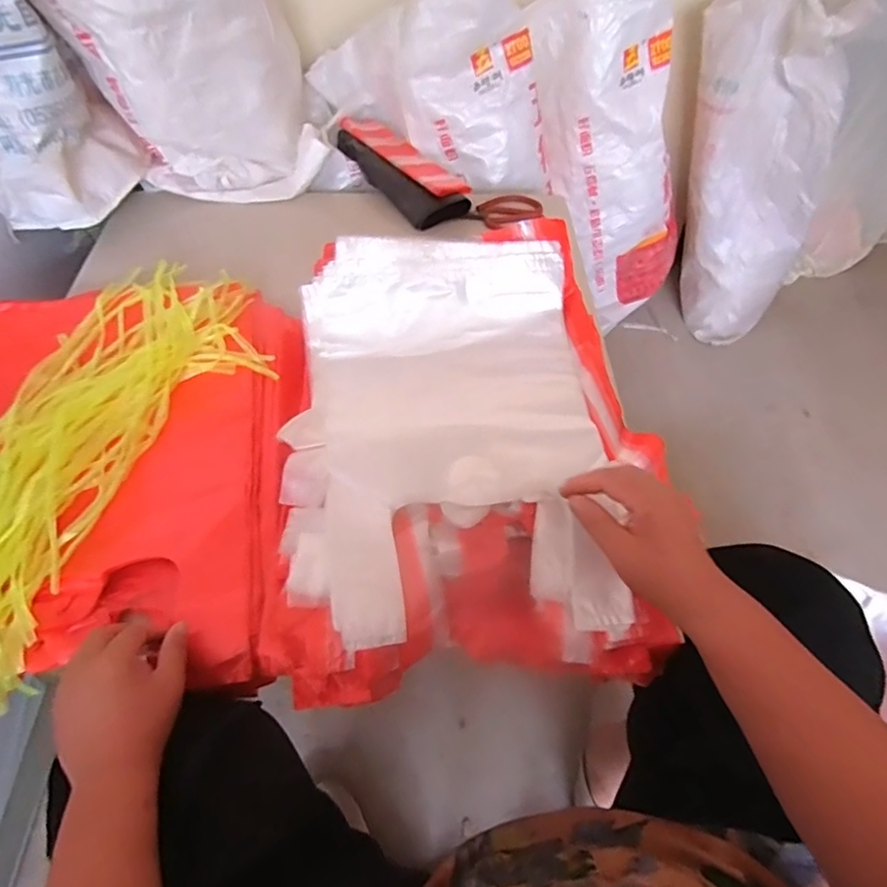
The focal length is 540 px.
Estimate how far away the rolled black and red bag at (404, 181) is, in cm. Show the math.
Endpoints: (339, 125), (467, 215)
Real size ≈ 28.5 cm
Apparent size = √((467 − 339)² + (215 − 125)²) = 156 px
Depth = focal length × real size ÷ apparent size = 540 × 28.5 ÷ 156 = 98.7 cm
